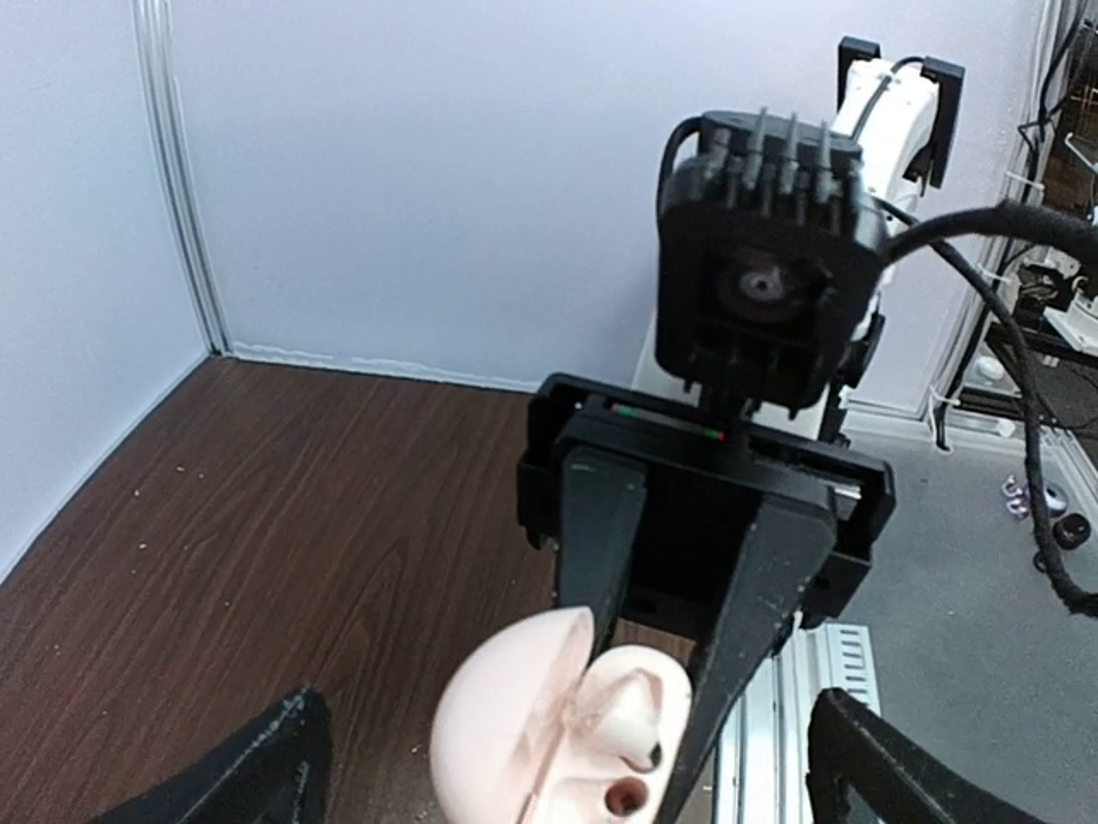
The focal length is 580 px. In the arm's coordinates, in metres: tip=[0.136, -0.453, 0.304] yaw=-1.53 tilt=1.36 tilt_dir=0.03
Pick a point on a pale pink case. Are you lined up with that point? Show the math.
Pale pink case: pixel (527, 721)
Spot straight below the gripper: (569, 729)
Offset right in the picture ~ -0.006 m
Offset up in the picture ~ -0.005 m
Picture right, in the arm's axes = (cos(yaw), sin(yaw)) = (cos(-1.53), sin(-1.53)) = (0.041, -0.999)
Picture up, in the arm's axes = (-sin(yaw), cos(yaw)) = (0.999, 0.041)
Move = offset right * picture right + offset up * picture up = -0.006 * (0.041, -0.999) + (-0.005) * (0.999, 0.041) = (-0.005, 0.006) m
New position = tip + move = (0.136, -0.453) + (-0.005, 0.006) = (0.131, -0.447) m
Distance to move = sqrt((-0.005)**2 + 0.006**2) = 0.008 m
Lined up (within 0.02 m)? 0.008 < 0.02, so yes
